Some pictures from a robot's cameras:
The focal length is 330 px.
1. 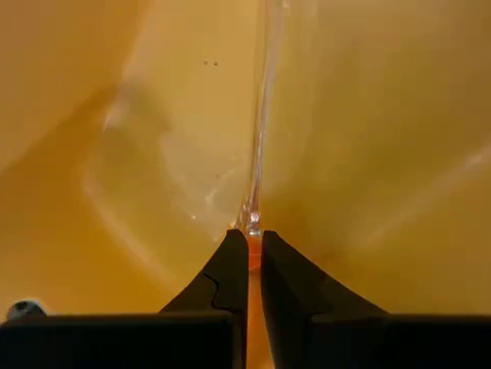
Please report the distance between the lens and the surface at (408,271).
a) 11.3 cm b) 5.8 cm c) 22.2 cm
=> a)
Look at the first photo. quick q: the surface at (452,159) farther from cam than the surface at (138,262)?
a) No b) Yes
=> a)
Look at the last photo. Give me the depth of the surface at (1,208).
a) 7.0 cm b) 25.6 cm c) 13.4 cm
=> c)
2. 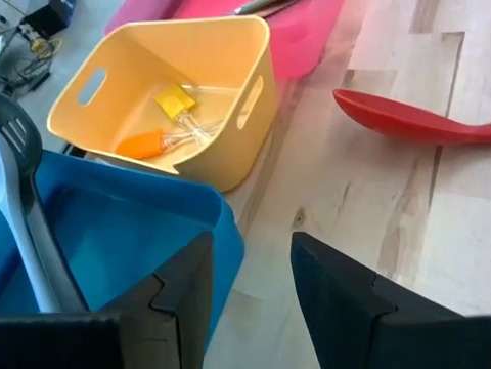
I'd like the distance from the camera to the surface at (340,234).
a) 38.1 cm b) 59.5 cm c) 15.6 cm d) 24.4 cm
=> d)
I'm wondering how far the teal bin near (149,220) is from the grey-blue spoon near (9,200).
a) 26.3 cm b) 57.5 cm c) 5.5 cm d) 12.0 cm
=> d)
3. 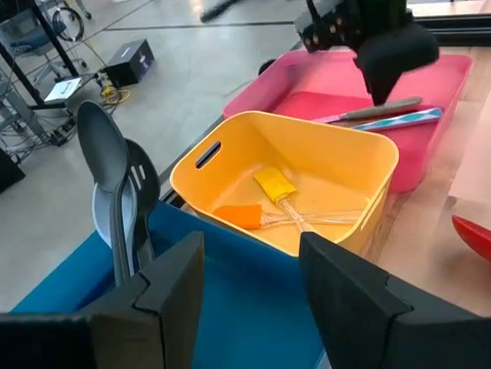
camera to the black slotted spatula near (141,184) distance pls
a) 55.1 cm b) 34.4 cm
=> b)
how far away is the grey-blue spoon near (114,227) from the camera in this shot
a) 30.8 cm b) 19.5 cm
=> a)
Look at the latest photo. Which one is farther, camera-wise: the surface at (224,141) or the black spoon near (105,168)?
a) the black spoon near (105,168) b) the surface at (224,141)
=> b)
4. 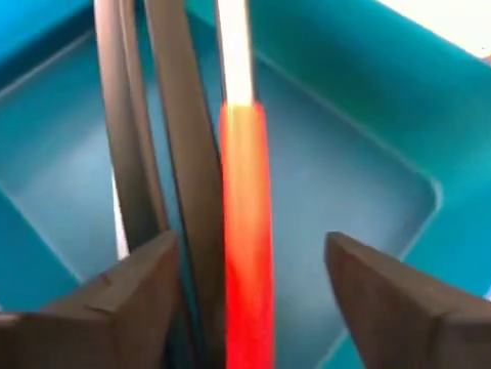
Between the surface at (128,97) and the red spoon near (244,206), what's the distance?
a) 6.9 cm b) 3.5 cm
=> a)
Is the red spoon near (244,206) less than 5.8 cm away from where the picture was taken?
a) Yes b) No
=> b)
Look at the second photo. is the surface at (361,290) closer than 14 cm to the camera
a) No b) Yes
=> b)
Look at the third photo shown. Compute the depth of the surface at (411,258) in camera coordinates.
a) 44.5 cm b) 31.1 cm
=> b)
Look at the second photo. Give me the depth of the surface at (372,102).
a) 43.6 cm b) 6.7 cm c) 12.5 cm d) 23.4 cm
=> d)
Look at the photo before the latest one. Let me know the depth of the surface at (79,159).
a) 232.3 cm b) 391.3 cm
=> a)
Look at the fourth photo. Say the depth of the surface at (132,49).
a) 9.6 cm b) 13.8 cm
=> b)
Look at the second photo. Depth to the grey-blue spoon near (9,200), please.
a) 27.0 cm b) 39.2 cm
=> a)
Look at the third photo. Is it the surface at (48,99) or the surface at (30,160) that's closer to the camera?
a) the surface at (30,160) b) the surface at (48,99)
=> a)
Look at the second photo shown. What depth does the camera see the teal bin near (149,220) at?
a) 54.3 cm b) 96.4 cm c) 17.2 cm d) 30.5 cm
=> d)
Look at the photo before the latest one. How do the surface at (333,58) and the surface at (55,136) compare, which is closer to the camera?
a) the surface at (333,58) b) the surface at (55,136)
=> a)
